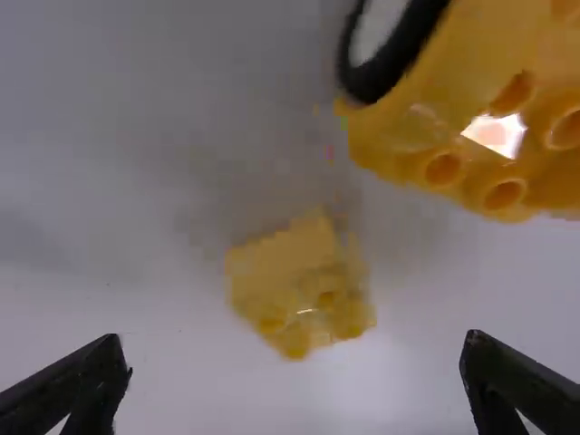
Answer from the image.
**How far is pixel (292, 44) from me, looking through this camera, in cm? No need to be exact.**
Somewhere near 7 cm.

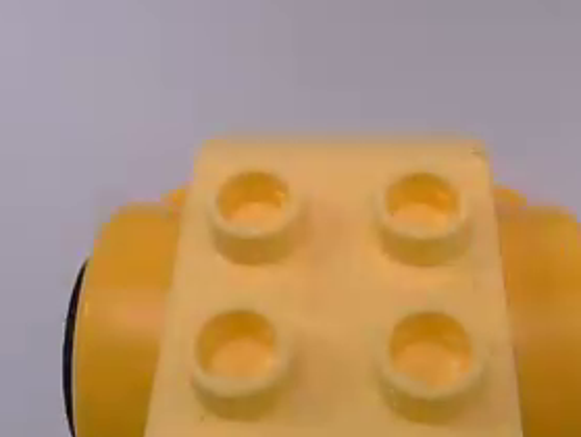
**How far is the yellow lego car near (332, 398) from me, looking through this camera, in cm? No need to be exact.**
Somewhere near 7 cm.

